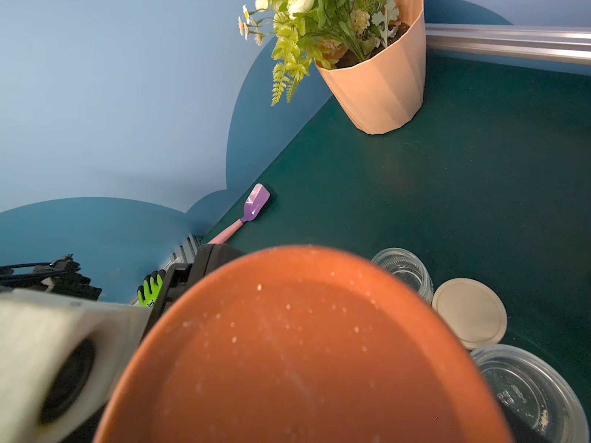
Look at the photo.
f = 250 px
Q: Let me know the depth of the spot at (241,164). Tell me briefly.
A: From the viewpoint of this photo, the spot at (241,164) is 69.3 cm away.
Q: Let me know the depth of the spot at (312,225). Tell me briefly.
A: From the viewpoint of this photo, the spot at (312,225) is 52.9 cm away.
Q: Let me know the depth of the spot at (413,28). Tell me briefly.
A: From the viewpoint of this photo, the spot at (413,28) is 37.4 cm away.
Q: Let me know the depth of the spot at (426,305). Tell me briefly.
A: From the viewpoint of this photo, the spot at (426,305) is 6.2 cm away.
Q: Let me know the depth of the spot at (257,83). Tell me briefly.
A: From the viewpoint of this photo, the spot at (257,83) is 60.0 cm away.
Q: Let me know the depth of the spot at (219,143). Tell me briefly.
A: From the viewpoint of this photo, the spot at (219,143) is 64.0 cm away.
